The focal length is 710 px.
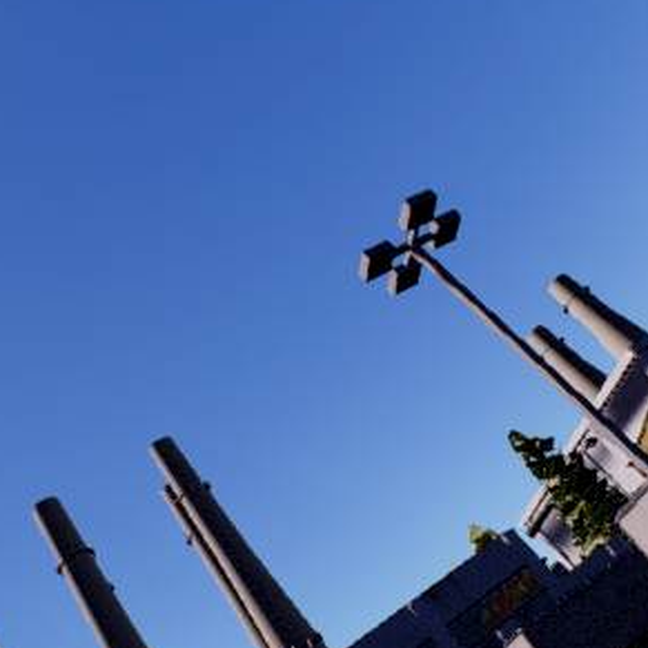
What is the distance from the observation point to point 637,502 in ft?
58.5

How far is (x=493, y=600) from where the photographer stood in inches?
1668

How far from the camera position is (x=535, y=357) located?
12.9 metres

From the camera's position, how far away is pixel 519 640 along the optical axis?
86.3 ft

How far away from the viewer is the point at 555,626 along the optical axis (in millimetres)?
26083

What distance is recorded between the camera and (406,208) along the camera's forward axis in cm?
1379

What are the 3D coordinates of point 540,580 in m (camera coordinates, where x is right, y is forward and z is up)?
(13.77, 43.24, -16.37)

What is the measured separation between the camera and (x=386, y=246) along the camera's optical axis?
14.2 meters

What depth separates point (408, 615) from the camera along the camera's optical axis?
4136 cm

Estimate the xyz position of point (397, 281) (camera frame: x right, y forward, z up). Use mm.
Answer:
(1594, 15195, 803)

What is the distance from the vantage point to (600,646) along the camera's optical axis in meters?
25.6
